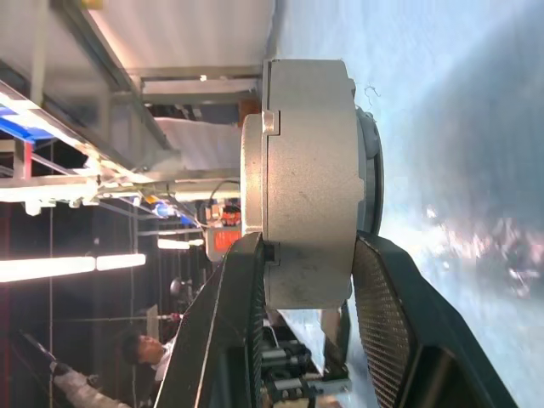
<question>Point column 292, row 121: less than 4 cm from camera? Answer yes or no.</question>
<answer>no</answer>
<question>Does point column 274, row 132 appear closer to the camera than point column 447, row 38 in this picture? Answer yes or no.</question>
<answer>yes</answer>
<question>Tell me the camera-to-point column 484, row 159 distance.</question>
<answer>14.9 cm</answer>
